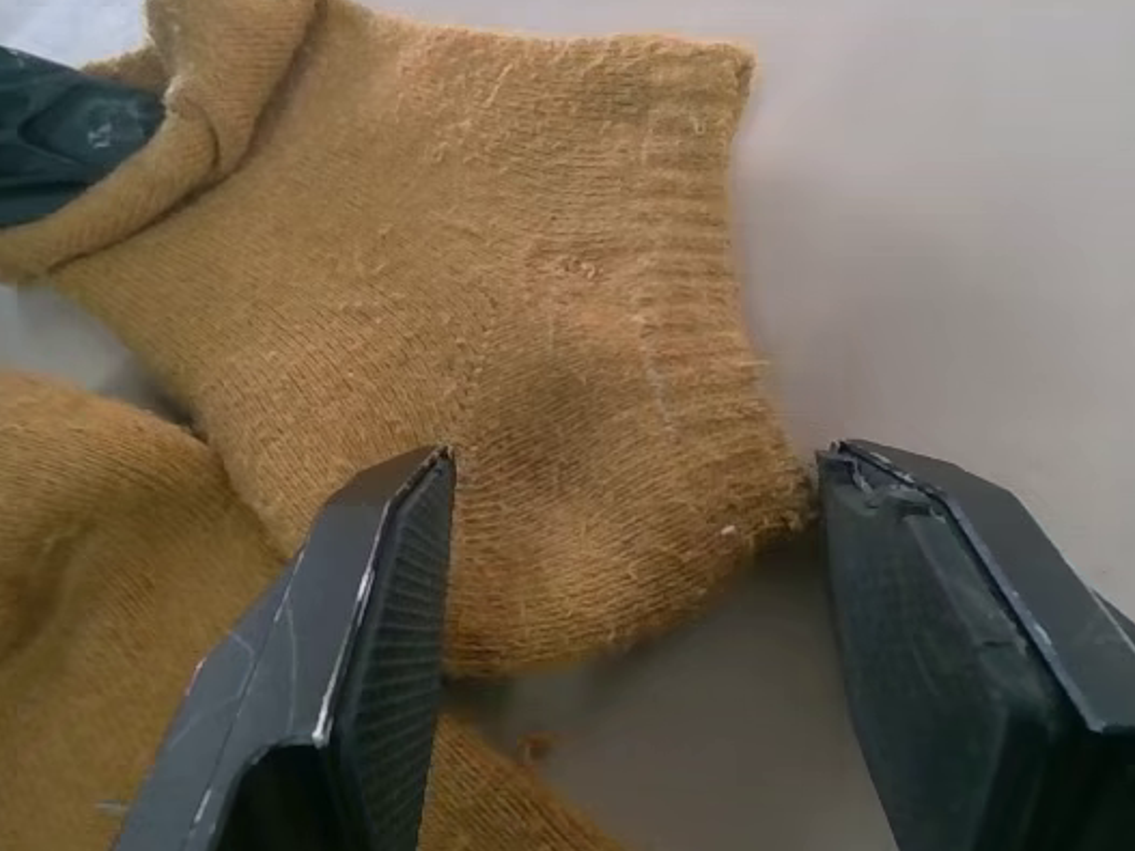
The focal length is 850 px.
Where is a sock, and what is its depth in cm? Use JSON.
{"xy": [388, 235], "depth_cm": 12.7}
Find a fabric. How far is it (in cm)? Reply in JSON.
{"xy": [74, 552], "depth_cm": 10.9}
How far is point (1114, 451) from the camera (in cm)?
9.6
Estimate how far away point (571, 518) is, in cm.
10.2
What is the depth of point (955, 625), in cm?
6.5
